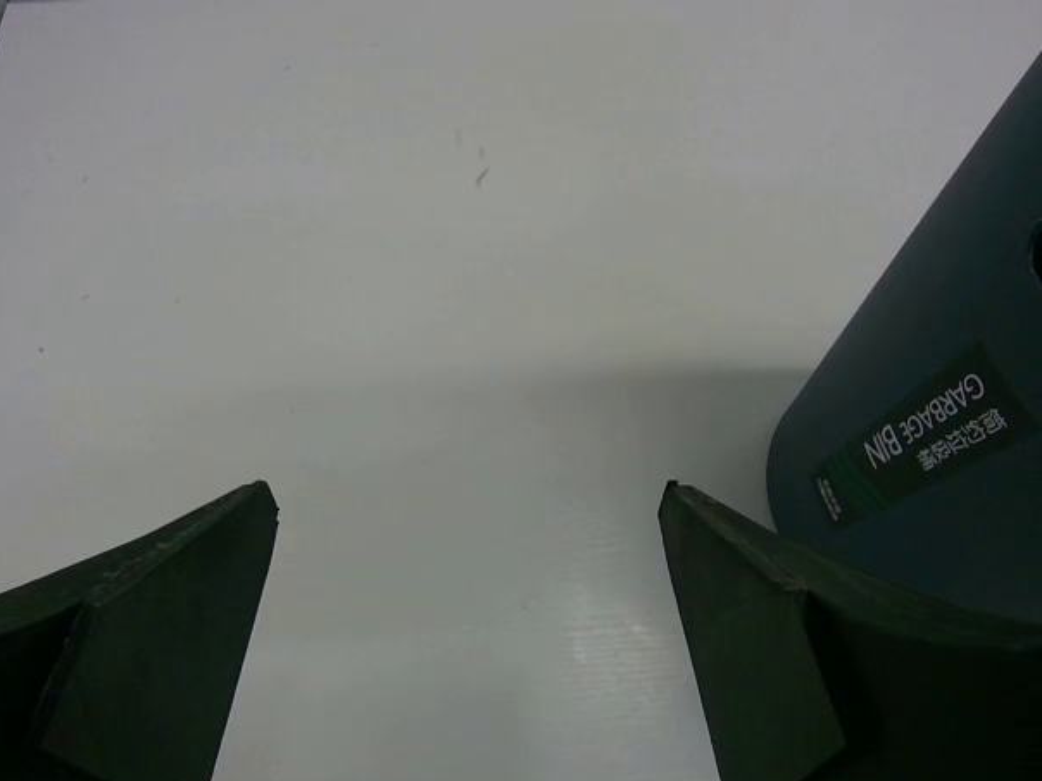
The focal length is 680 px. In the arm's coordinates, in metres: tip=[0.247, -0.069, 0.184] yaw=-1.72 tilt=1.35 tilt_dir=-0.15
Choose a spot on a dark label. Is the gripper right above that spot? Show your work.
Dark label: pixel (918, 452)
Going straight down, the gripper lands at: (478, 636)
Error right in the image ~ 0.138 m
Error up in the image ~ 0.032 m
Image right, in the arm's axes = (cos(yaw), sin(yaw)) = (cos(-1.72), sin(-1.72)) = (-0.149, -0.989)
Image up, in the arm's axes = (-sin(yaw), cos(yaw)) = (0.989, -0.149)
Move = error right * image right + error up * image up = 0.138 * (-0.149, -0.989) + 0.032 * (0.989, -0.149) = (0.011, -0.141) m
Goal = tip + move = (0.247, -0.069) + (0.011, -0.141) = (0.258, -0.210) m
Length of the move = sqrt(0.011**2 + (-0.141)**2) = 0.141 m
Lined up (within 0.02 m)? 0.141 >= 0.02, so no
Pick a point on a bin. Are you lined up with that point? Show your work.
Bin: pixel (956, 293)
Going straight down, the gripper lands at: (478, 636)
Error right in the image ~ 0.131 m
Error up in the image ~ 0.058 m
Image right, in the arm's axes = (cos(yaw), sin(yaw)) = (cos(-1.72), sin(-1.72)) = (-0.149, -0.989)
Image up, in the arm's axes = (-sin(yaw), cos(yaw)) = (0.989, -0.149)
Move = error right * image right + error up * image up = 0.131 * (-0.149, -0.989) + 0.058 * (0.989, -0.149) = (0.038, -0.138) m
Goal = tip + move = (0.247, -0.069) + (0.038, -0.138) = (0.285, -0.207) m
Length of the move = sqrt(0.038**2 + (-0.138)**2) = 0.143 m
Lined up (within 0.02 m)? 0.143 >= 0.02, so no
